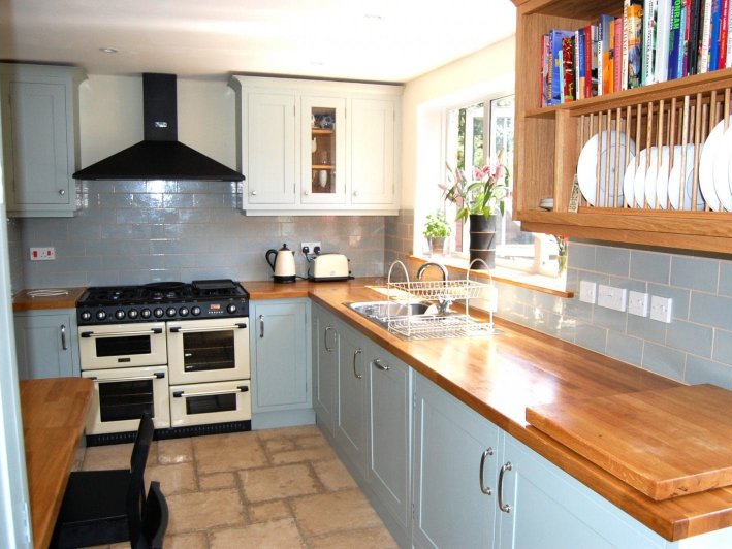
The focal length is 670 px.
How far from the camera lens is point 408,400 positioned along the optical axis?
2.77 m

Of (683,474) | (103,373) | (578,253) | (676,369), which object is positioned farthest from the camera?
(103,373)

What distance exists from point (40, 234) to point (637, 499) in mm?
4167

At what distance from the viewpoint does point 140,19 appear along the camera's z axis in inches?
121

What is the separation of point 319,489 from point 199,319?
1345 millimetres

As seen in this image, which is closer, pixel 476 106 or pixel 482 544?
pixel 482 544

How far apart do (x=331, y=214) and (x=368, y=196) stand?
0.29m

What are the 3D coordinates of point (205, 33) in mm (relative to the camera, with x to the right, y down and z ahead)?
(-797, -1201, 3332)

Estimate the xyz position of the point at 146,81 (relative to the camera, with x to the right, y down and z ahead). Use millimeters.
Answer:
(-1450, -1278, 4422)

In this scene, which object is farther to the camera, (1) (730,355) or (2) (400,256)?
(2) (400,256)

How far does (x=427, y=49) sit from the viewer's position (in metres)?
3.62

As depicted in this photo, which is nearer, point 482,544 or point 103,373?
point 482,544

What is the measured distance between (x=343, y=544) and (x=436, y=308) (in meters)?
1.25

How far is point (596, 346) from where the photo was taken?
2.71 m

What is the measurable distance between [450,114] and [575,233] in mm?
2438

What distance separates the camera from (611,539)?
5.13 feet

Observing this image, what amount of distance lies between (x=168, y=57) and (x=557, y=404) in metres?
3.09

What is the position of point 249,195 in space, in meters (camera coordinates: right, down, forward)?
(-0.78, -0.53, 4.49)

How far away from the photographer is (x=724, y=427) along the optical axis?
1.70 m

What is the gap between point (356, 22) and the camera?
3117 mm

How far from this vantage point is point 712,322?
214 centimetres

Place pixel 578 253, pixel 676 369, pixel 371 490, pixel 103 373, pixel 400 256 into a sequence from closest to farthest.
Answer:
pixel 676 369
pixel 578 253
pixel 371 490
pixel 103 373
pixel 400 256

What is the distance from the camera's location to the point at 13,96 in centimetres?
410
